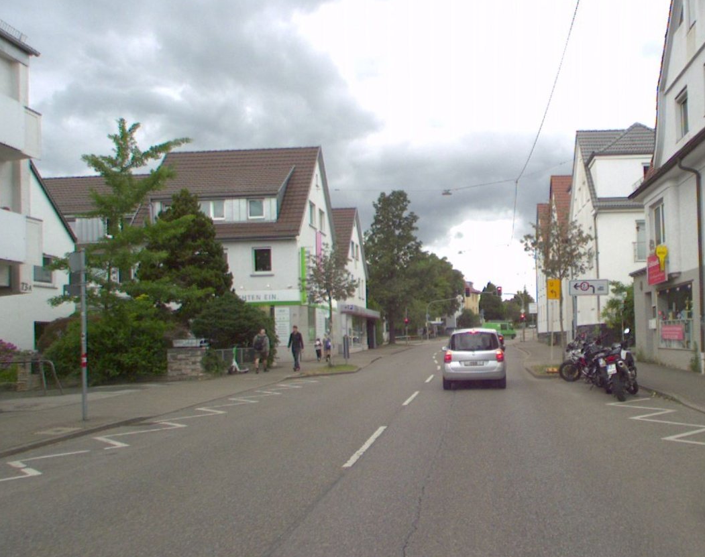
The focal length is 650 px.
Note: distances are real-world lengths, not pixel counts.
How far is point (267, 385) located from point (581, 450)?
47.8 ft

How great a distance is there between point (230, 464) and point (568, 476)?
4.04 metres

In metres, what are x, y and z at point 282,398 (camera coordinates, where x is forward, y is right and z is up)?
(16.69, -1.63, -2.99)

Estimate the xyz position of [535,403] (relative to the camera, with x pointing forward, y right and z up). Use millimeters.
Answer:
(12666, 3753, -2505)

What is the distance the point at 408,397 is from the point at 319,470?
7774 mm

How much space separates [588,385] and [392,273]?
6034 cm

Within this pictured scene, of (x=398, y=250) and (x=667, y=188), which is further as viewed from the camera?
(x=398, y=250)

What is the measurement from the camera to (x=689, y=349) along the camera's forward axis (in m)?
18.1

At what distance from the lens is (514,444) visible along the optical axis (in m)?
8.25

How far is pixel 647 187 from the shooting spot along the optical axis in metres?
20.7

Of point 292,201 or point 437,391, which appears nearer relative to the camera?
point 437,391

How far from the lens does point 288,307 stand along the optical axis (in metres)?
35.8

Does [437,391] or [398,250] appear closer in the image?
[437,391]

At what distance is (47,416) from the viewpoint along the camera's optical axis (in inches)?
546

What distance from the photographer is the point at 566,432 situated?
29.6 feet

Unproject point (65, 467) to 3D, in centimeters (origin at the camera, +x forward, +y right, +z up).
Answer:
(875, -351, -237)

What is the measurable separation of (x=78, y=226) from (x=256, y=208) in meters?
10.8

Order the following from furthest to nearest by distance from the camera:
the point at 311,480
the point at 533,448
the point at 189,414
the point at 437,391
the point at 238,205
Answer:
the point at 238,205, the point at 437,391, the point at 189,414, the point at 533,448, the point at 311,480

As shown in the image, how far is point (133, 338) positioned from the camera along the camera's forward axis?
936 inches

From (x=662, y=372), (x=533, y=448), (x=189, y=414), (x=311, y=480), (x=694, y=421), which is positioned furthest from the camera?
(x=662, y=372)

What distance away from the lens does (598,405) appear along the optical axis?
12.1m

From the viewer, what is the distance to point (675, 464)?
22.0 feet

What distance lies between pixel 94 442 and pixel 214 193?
27.9 m
